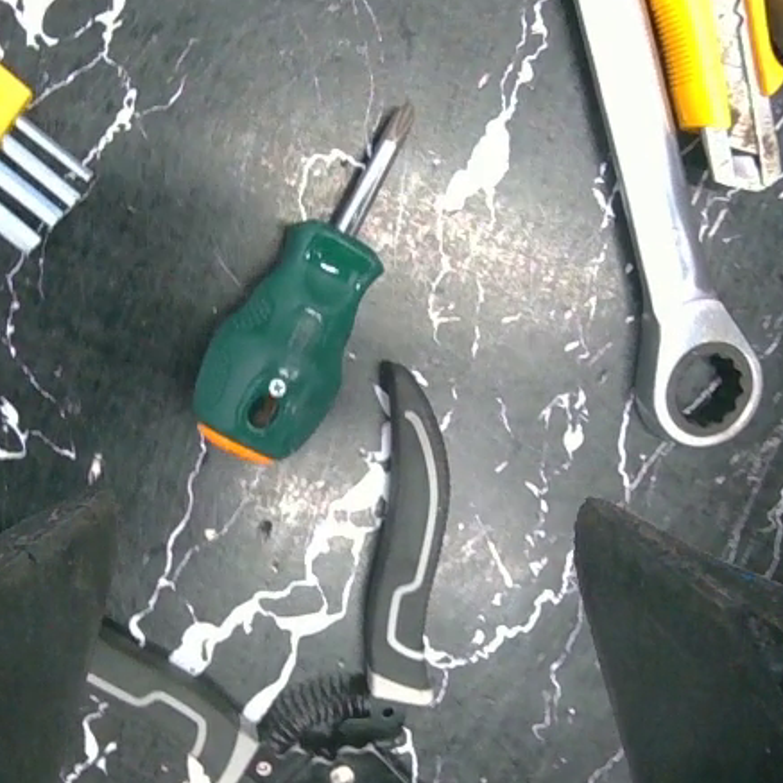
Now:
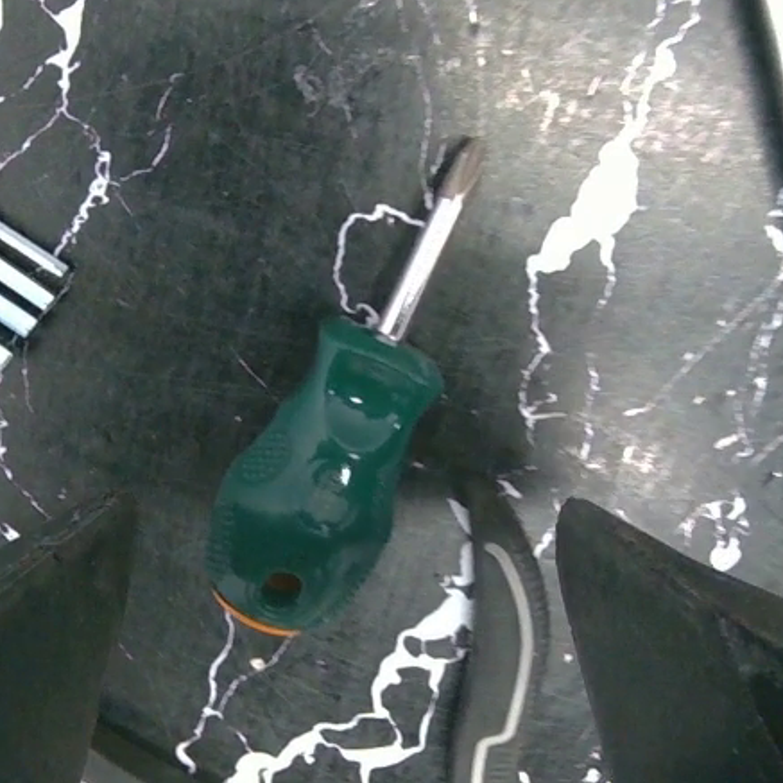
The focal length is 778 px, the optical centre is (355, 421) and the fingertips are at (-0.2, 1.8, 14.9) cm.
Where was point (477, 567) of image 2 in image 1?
[394, 442]
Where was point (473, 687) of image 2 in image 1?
[389, 548]
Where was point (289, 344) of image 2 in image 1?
[261, 250]
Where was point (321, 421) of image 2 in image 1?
[298, 285]
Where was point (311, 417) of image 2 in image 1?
[289, 284]
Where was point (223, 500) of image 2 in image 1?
[214, 350]
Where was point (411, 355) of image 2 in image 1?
[364, 245]
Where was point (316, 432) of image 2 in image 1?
[294, 293]
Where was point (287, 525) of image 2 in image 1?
[269, 363]
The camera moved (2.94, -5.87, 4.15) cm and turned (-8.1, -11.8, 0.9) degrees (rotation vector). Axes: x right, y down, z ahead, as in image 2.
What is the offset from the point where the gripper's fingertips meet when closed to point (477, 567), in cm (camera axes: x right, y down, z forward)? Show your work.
Match in image 1: (394, 442)
Lens distortion: small
Corrected for the turn = (394, 442) rotated by (8.1, 11.8, -0.9) degrees = (559, 328)
Disparity in y = 328 - 567 = -239 px
Pixels from centre = 328 - 421 = -93 px
Depth = (focal length * move down - pixels from centre * move ahead) / disparity = (778 * (-5.87) - (-93) * 4.15) / (-239) = (-4566.86 - (-385.95)) / (-239) = -4180.91 / (-239) = 17.5 cm
Right of the camera = (x - centre x) * depth / focal length = (477 - 355) * 17.5 / 778 = 2.7 cm
Down from the camera = (y - centre y) * depth / focal length = (567 - 421) * 17.5 / 778 = 3.3 cm
Offset = (right, down, depth) - fingertips = (2.7, 3.3, 17.5) - (-0.2, 1.8, 14.9) = (2.9, 1.5, 2.6) cm
Between the fingers? no
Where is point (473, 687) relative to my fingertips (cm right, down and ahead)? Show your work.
Match in image 1: (389, 548)
Lens distortion: small
Corrected for the turn = (389, 548) rotated by (8.1, 11.8, -0.9) degrees = (553, 437)
Disparity in y = 437 - 687 = -250 px
Pixels from centre = 437 - 421 = 16 px
Depth = (focal length * move down - pixels from centre * move ahead) / disparity = (778 * (-5.87) - 16 * 4.15) / (-250) = (-4566.86 - 66.4) / (-250) = -4633.26 / (-250) = 18.5 cm
Right of the camera = (x - centre x) * depth / focal length = (473 - 355) * 18.5 / 778 = 2.8 cm
Down from the camera = (y - centre y) * depth / focal length = (687 - 421) * 18.5 / 778 = 6.3 cm
Offset = (right, down, depth) - fingertips = (2.8, 6.3, 18.5) - (-0.2, 1.8, 14.9) = (3.0, 4.5, 3.6) cm
Between the fingers? no
